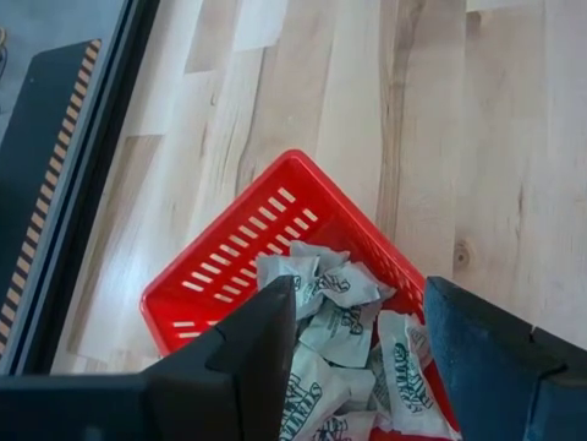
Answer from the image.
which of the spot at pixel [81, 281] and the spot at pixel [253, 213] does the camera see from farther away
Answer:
The spot at pixel [81, 281].
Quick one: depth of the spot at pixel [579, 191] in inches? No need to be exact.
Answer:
About 7 in.
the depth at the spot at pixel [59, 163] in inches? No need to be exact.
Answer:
About 72 in.
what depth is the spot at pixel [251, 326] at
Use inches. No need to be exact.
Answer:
About 3 in.
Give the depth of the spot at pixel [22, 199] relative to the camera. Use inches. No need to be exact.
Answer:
About 73 in.
